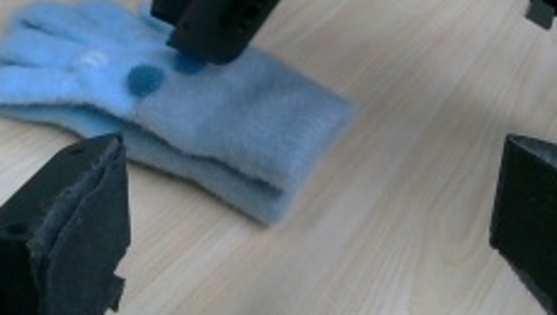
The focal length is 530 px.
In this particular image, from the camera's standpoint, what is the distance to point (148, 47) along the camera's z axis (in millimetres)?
199

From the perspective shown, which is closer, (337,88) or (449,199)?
(449,199)

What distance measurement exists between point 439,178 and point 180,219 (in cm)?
12.6

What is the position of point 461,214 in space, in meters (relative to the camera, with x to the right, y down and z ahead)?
(0.081, 0.025, 0.235)

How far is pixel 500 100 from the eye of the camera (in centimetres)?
31.3

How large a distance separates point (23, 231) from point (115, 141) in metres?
0.028

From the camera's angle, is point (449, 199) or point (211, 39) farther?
point (449, 199)

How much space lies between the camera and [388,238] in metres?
0.212

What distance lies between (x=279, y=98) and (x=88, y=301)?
12.8 centimetres

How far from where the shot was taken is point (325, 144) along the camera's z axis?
0.196 m

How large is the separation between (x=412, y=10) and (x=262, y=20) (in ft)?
0.679

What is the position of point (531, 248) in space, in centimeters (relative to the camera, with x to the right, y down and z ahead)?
(4.2, 1.5, 8.9)

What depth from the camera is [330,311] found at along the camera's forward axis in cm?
18.1

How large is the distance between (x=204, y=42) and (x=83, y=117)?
0.171 ft

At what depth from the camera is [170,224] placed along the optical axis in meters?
0.181

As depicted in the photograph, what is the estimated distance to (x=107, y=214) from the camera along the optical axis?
0.086 meters

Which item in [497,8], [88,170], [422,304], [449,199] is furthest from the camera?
[497,8]

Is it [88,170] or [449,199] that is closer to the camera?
[88,170]

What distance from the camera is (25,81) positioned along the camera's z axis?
0.186 meters

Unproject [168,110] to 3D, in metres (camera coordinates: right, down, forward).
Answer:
(-0.038, -0.016, 0.180)

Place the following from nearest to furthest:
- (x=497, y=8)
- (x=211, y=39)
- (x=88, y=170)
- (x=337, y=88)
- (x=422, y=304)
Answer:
(x=88, y=170) < (x=211, y=39) < (x=422, y=304) < (x=337, y=88) < (x=497, y=8)

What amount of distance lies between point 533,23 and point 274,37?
245 millimetres

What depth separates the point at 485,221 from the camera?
0.782ft
